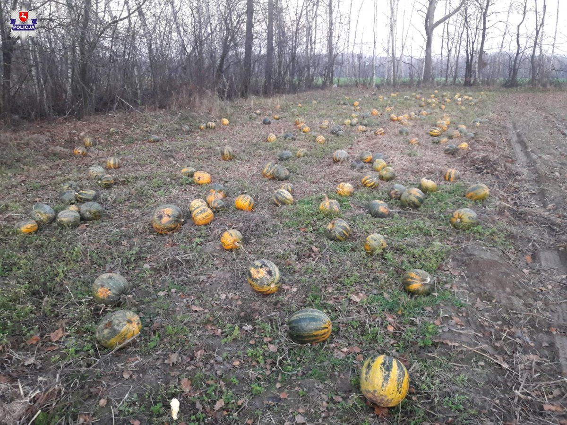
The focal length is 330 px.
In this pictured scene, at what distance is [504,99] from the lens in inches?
803

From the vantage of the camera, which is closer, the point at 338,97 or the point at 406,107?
the point at 406,107

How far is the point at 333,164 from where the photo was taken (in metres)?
8.38

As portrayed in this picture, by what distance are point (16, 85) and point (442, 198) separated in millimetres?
11820

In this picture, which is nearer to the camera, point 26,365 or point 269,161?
point 26,365

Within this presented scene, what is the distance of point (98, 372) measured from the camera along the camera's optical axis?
2945 millimetres

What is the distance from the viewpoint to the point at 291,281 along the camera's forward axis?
4156 mm

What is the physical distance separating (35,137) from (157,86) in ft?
20.0

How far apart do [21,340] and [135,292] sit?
3.66ft

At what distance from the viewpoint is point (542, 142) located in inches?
409

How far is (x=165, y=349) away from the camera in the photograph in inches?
127

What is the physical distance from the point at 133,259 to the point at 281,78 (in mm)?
19858

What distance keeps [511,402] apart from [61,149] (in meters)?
10.3

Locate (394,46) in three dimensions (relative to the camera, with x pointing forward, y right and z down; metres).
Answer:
(29.73, 9.90, -14.80)

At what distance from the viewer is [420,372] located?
9.87 feet

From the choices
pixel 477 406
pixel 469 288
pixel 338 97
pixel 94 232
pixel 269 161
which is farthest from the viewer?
pixel 338 97

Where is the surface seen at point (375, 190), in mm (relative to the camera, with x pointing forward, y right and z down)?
(6742, 1862, -455)

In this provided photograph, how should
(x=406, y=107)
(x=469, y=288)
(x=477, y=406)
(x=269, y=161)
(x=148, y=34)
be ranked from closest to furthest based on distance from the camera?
(x=477, y=406) < (x=469, y=288) < (x=269, y=161) < (x=148, y=34) < (x=406, y=107)

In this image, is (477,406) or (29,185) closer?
(477,406)

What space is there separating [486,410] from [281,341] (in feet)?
5.98

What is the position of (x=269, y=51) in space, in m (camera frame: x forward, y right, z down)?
(20.06, -0.87, -9.73)

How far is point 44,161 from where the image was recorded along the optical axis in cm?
825

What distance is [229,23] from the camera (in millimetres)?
16781
